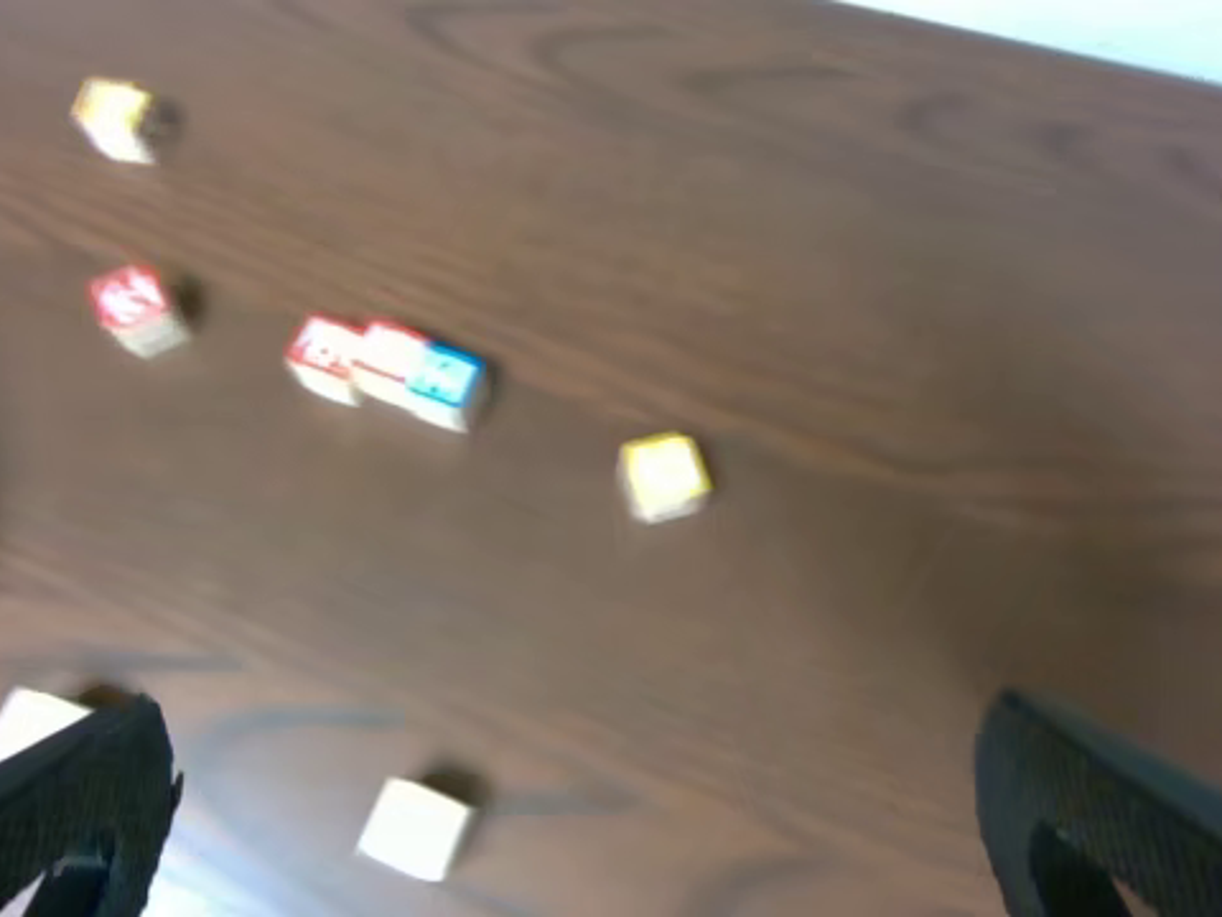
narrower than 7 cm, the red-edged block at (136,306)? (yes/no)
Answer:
Yes.
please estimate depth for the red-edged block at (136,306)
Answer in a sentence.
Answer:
I'd say 43.4 cm.
